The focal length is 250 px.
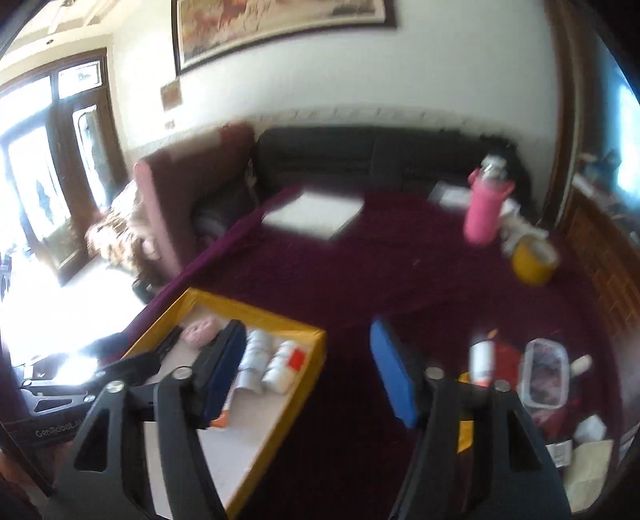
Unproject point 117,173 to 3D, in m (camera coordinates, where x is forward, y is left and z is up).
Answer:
(2.214, 2.345, 1.109)

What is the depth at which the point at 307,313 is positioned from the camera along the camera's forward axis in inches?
13.78

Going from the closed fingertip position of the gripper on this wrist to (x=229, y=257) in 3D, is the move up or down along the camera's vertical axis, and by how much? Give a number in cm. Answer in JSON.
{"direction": "up", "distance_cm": 4.7}

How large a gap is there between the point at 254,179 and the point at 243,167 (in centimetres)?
15.5

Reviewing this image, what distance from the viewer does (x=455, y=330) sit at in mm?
290

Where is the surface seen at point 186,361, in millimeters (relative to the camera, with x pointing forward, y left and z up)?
(285, 165, -132)

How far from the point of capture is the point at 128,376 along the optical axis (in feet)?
0.348

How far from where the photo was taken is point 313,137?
1408 millimetres

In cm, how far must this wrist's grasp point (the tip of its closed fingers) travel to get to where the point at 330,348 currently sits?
18.7

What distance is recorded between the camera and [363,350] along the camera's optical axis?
0.291 meters

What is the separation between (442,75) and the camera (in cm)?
102.1

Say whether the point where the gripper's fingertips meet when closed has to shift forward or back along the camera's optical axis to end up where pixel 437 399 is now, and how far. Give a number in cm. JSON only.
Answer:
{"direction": "back", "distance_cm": 7.0}

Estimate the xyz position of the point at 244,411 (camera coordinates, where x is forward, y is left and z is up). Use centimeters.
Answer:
(23.3, 7.1, -16.6)

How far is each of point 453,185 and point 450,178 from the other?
0.079 m

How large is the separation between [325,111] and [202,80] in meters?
1.132

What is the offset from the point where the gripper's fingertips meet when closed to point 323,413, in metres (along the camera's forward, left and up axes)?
(0.101, -0.015, -0.125)

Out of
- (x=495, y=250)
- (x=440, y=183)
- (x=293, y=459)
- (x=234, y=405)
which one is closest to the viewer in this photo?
(x=293, y=459)

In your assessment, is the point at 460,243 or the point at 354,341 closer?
the point at 354,341

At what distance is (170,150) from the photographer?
1085 mm

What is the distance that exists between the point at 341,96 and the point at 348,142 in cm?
39.1

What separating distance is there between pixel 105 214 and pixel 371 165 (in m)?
2.695

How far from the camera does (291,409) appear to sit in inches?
8.26

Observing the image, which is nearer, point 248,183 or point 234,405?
point 234,405

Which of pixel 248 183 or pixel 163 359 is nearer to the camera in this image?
pixel 163 359

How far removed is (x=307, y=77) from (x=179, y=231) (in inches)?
51.79

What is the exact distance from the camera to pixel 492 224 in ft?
1.327

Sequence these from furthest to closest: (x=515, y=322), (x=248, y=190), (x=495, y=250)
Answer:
(x=248, y=190)
(x=495, y=250)
(x=515, y=322)
